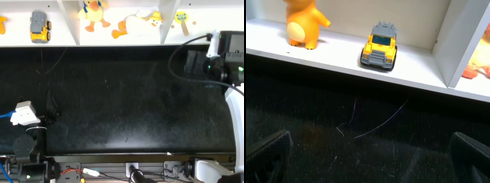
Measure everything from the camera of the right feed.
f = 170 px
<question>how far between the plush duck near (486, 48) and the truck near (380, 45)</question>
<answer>21.7 centimetres</answer>
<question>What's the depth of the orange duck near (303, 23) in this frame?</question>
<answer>30.8 centimetres</answer>
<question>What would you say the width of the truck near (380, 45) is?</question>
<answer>5.3 centimetres</answer>
